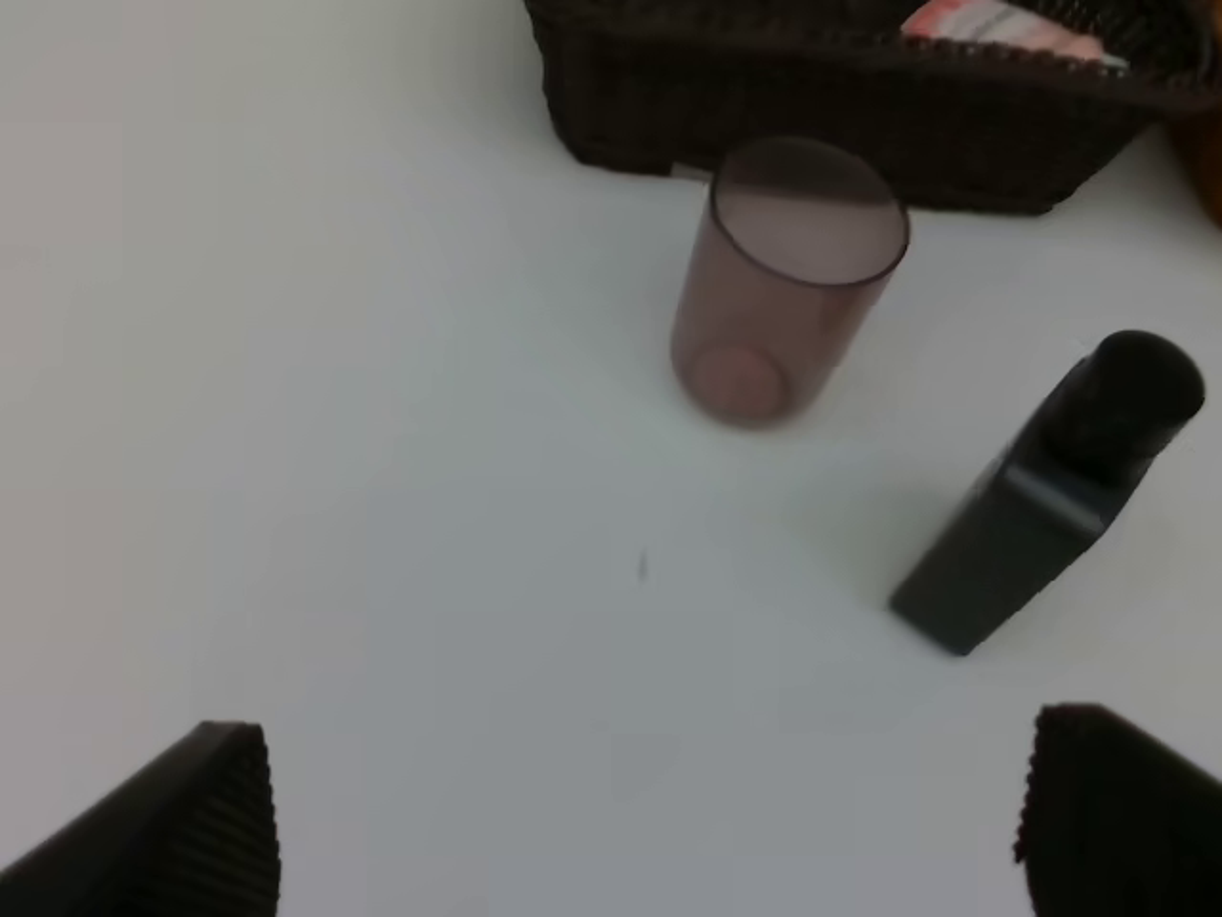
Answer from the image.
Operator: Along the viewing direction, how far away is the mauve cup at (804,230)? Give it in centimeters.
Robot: Close to 38.5cm.
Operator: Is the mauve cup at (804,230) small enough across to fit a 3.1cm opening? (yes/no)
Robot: no
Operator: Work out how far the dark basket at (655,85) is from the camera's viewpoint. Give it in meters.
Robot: The camera is 0.454m from the dark basket at (655,85).
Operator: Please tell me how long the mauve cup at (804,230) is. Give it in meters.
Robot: It's about 0.106m long.
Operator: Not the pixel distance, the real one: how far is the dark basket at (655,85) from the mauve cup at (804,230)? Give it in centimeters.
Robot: 10.9cm or so.
